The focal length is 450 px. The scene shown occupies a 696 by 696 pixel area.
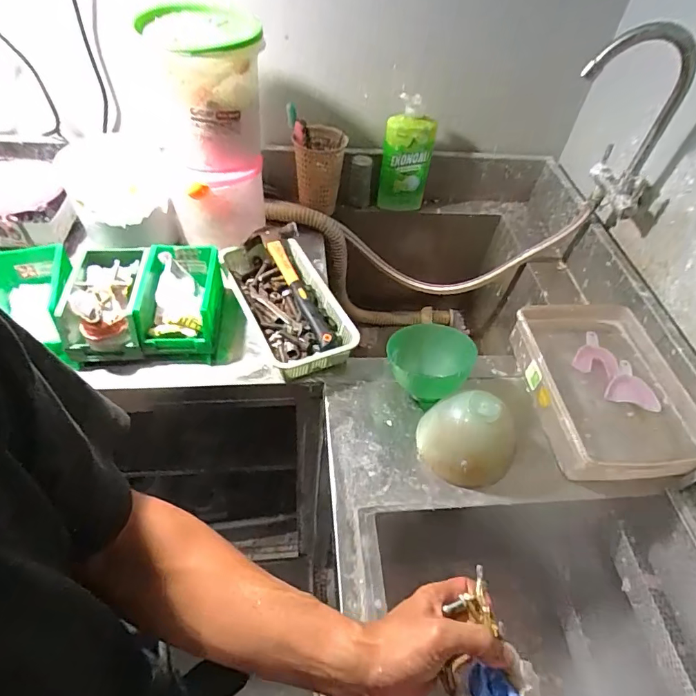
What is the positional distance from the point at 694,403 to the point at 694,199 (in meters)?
0.286

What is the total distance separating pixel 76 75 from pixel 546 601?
3.680ft

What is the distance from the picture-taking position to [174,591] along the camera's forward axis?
343 millimetres

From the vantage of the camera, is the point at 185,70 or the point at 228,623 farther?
the point at 185,70

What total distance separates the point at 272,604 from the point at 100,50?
2.836 ft

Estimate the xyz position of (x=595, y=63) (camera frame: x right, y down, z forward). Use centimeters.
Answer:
(30.2, -34.7, 56.3)

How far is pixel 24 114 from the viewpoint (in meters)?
0.801

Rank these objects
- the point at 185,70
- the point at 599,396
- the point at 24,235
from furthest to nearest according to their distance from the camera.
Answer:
the point at 24,235
the point at 599,396
the point at 185,70

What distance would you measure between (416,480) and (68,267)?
61.1cm

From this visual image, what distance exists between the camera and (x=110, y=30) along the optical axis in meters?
0.737

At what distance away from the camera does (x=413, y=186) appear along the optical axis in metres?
0.907

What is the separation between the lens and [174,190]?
761mm

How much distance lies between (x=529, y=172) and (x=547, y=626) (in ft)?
2.700

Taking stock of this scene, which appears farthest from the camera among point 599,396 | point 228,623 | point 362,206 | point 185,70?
point 362,206

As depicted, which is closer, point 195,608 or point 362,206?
point 195,608

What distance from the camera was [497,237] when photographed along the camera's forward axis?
3.142ft

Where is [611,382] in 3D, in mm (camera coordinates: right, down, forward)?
(390, 52, 663)

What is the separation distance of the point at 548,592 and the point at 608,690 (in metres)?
0.132

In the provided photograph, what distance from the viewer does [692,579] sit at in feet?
1.796

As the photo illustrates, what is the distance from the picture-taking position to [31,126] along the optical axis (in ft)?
2.709

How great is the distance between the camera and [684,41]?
518 mm

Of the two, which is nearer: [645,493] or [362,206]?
[645,493]

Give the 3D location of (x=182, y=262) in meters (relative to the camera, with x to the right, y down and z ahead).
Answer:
(-0.264, -0.135, 0.730)
